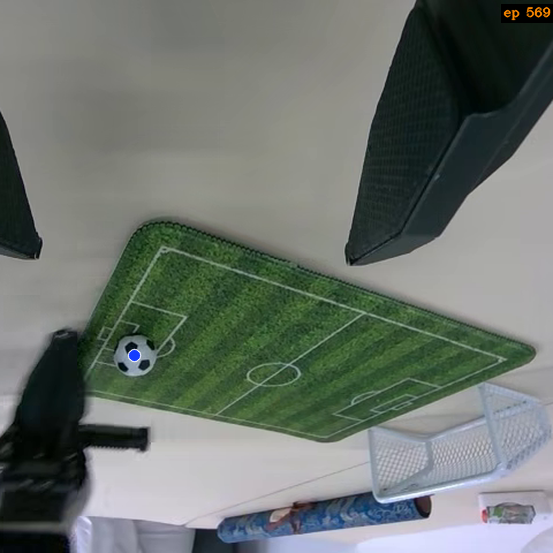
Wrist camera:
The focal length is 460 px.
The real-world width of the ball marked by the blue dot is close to 0.024 m.
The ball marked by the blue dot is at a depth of 0.246 m.
